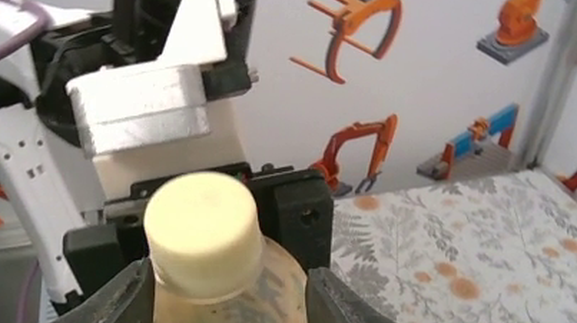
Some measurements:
Width across the cap, please. Give it in centimeters. Round it. Number only. 3
